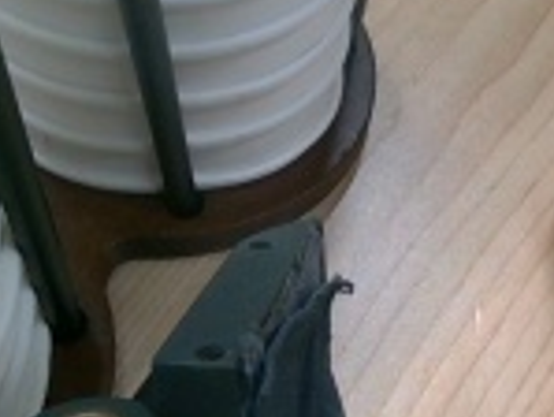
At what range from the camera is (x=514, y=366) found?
185 mm

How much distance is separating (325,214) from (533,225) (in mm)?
56

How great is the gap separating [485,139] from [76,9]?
0.118 meters

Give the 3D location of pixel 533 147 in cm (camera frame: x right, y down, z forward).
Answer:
(7.3, -1.8, 22.4)

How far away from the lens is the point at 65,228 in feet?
0.630

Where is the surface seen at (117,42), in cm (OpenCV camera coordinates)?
(-2.7, -2.9, 15.6)

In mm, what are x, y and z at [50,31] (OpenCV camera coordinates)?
(-39, -31, 159)

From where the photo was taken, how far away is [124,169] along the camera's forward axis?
0.617ft

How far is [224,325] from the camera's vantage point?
8.1cm

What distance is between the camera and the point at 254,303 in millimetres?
85

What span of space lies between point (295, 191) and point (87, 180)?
0.152 ft

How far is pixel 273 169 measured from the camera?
200 mm

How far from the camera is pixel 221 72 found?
6.54 inches

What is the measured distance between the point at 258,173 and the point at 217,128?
0.067 ft

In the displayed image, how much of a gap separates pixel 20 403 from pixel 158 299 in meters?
0.045

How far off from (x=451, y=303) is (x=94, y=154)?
8.8cm

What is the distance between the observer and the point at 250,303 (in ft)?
0.278

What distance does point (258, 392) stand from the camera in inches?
2.99
